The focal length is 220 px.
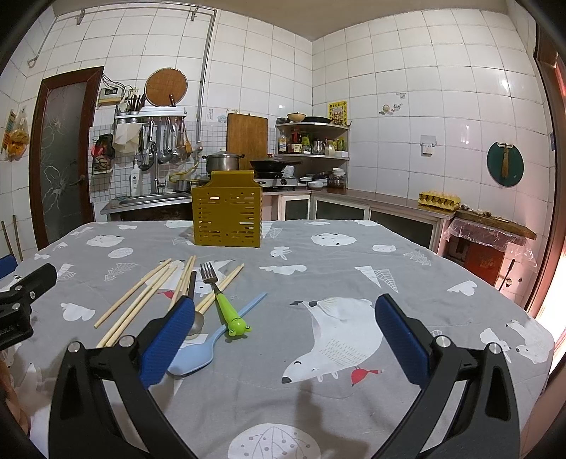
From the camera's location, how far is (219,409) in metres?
0.12

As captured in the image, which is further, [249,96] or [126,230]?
[249,96]

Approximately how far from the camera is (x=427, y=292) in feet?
0.91

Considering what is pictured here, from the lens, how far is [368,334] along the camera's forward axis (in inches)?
8.17

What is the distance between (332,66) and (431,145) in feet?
4.76

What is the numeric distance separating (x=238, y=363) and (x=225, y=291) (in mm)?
135

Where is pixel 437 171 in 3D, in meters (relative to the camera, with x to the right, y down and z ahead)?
(1.234, -0.489, 1.392)

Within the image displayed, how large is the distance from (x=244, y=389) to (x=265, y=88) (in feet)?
7.71

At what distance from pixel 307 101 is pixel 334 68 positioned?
0.54 m

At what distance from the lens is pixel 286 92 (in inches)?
79.72

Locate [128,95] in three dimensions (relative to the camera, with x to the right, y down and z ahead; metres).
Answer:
(-1.187, -1.047, 1.099)

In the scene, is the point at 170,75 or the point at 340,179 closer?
the point at 170,75

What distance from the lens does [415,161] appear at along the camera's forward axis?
5.015ft

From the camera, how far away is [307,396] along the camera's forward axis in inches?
5.38

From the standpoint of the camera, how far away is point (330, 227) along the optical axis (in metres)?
0.62

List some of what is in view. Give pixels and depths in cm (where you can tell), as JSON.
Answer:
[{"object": "metal spoon", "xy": [195, 323]}, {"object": "light blue spoon", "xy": [198, 355], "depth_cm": 17.1}, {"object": "egg carton", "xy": [439, 200], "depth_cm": 120.9}, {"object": "green frog handle", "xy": [226, 305], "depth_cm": 23.5}]

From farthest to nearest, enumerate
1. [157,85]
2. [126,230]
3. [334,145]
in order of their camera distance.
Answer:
[334,145], [157,85], [126,230]

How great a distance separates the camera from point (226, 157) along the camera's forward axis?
4.717ft
